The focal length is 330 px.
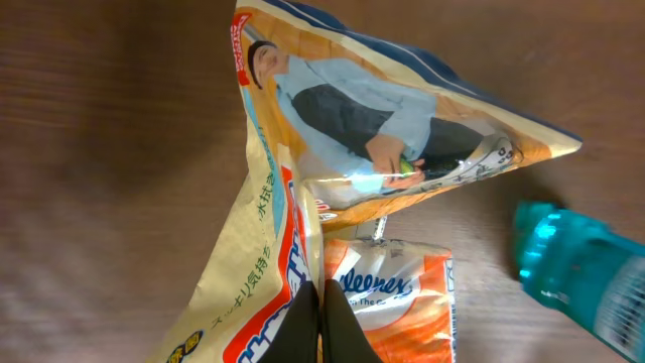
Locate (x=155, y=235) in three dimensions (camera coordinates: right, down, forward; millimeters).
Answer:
(-124, 39, 241)

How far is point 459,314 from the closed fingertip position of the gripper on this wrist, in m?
0.24

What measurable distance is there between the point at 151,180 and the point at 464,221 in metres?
0.24

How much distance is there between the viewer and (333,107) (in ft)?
0.27

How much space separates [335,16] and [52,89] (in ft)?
0.63

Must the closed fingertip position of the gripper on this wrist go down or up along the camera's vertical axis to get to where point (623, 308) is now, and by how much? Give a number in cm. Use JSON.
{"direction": "down", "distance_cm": 4.2}

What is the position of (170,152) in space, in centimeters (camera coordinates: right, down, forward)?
(-10.7, -2.1, 22.9)

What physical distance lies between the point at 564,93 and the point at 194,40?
0.904 ft

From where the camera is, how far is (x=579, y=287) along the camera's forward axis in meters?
0.22

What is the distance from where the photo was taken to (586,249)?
0.23 metres

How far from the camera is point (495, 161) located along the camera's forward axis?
0.09m

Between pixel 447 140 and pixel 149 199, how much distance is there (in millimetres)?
219

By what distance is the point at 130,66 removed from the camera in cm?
21.4

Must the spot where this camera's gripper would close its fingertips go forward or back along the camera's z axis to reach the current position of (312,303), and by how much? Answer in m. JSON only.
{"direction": "back", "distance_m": 0.017}

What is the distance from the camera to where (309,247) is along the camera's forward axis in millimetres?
83

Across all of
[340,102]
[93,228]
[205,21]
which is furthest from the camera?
[93,228]

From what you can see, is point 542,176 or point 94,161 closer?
point 94,161

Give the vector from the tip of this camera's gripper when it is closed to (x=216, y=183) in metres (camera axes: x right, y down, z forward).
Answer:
(-0.077, -0.033, 0.142)

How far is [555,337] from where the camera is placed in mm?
302

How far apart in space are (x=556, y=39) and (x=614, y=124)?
0.286 ft

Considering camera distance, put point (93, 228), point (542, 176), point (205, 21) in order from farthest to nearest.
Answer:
point (542, 176)
point (93, 228)
point (205, 21)

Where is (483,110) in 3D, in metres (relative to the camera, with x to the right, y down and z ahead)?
(0.045, -0.020, 0.091)

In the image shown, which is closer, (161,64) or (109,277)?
(161,64)

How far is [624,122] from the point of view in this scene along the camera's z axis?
0.856 feet

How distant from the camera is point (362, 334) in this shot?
64 mm

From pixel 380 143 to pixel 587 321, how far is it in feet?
0.77

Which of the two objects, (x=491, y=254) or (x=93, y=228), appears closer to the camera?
(x=93, y=228)
